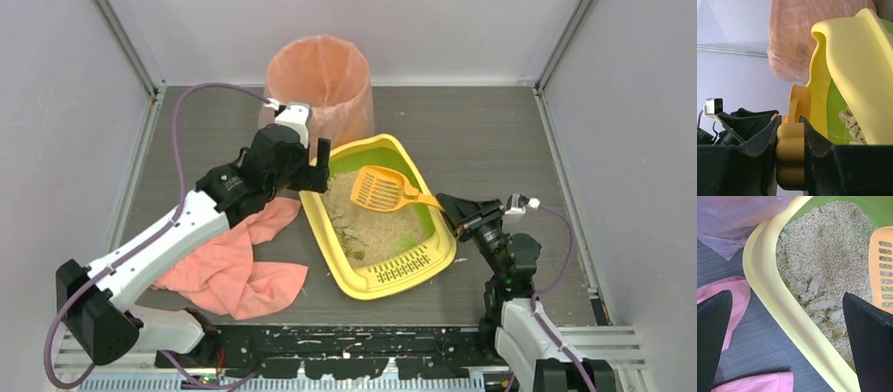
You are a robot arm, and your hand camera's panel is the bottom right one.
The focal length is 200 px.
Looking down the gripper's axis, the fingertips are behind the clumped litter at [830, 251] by 18 cm.
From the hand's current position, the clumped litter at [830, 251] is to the right.
